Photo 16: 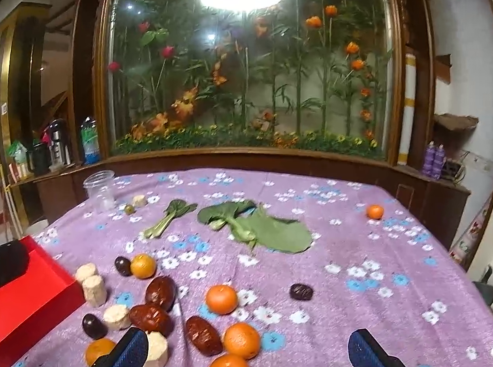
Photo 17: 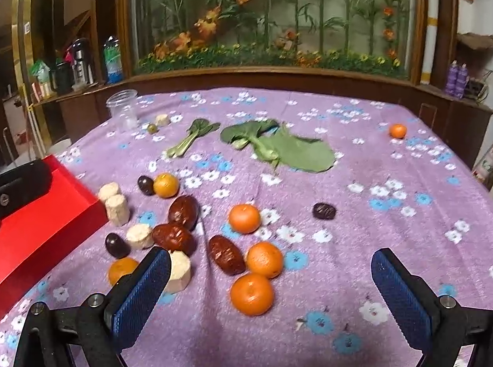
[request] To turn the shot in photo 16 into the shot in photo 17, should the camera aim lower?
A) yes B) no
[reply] A
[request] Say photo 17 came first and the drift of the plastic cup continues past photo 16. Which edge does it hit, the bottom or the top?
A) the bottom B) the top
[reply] A
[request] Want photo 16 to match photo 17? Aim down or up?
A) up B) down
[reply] B
